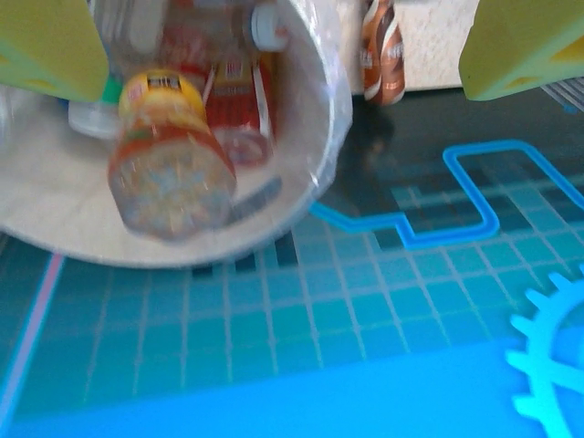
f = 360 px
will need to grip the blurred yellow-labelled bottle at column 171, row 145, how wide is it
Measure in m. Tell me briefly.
0.057 m wide.
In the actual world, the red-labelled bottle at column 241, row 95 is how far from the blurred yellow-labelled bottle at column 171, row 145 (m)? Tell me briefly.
My estimate is 0.153 m.
